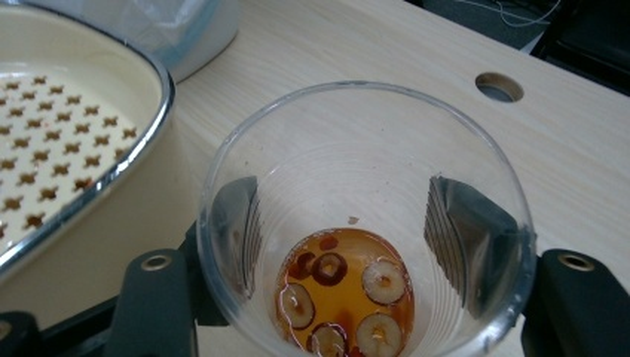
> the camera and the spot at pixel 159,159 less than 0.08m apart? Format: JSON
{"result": false}
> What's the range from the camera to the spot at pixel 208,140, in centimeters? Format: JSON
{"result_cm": 27.7}
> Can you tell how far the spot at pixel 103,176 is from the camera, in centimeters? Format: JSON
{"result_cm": 9.9}
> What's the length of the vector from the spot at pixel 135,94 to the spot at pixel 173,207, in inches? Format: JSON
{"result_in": 2.1}
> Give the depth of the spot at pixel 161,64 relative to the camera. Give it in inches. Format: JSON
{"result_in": 5.0}
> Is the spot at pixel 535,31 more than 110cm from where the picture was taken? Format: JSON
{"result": true}
